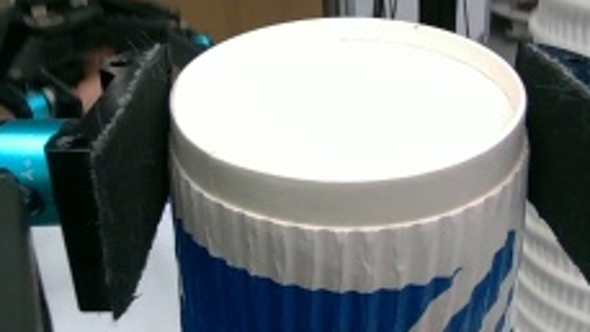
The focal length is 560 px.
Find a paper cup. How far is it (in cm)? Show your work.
Location: (349, 145)
Endpoints: (179, 220), (521, 220)
Span in the image = 521 − 179 = 342 px
True span ≈ 5.4 cm
Distance from the camera = focal length × true span ÷ span in the image = 560 × 5.4 ÷ 342 = 8.8 cm
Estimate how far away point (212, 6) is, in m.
2.026
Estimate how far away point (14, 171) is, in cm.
8.2
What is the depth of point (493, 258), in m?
0.085
